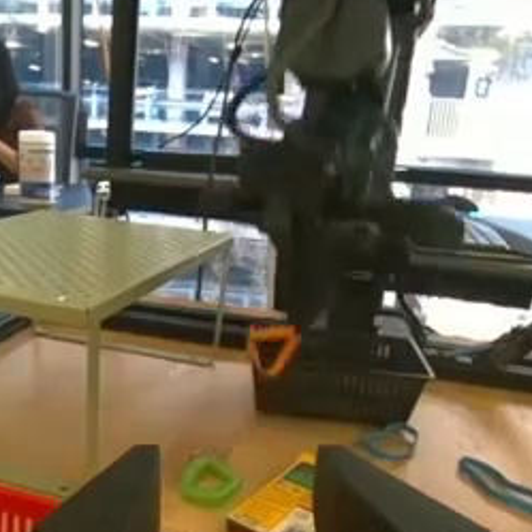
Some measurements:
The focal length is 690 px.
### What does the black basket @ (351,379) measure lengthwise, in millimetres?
Probably 140 millimetres.

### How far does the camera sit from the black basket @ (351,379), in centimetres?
That's 57.3 centimetres.

